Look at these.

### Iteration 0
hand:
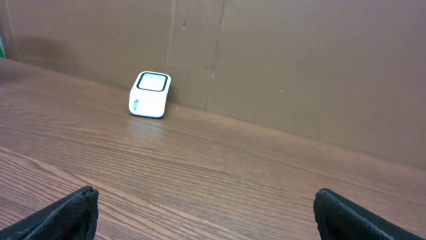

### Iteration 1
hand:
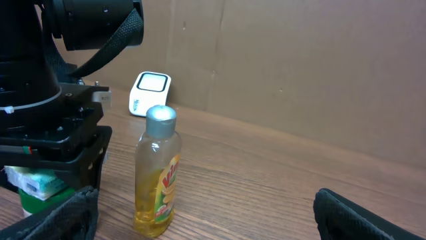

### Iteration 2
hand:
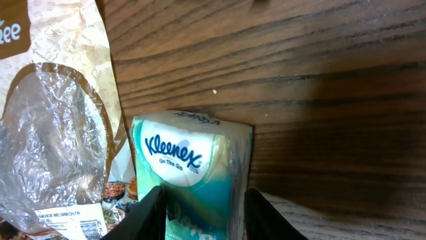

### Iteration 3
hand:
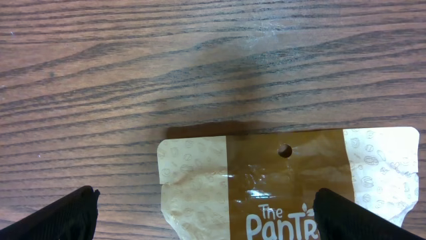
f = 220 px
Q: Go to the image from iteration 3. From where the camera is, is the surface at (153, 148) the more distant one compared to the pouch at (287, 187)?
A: yes
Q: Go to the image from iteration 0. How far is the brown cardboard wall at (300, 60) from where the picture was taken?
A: roughly 21.3 inches
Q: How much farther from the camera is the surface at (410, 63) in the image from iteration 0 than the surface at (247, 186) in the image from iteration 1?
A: 4.0 inches
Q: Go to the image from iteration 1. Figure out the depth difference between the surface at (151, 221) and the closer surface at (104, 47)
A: roughly 3.4 inches
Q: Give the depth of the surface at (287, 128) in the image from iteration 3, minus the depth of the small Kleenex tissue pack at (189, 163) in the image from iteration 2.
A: 2.0 inches
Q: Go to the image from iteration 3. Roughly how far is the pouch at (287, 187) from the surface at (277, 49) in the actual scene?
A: roughly 3.1 inches
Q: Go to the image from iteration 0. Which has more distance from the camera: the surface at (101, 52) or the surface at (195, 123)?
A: the surface at (101, 52)
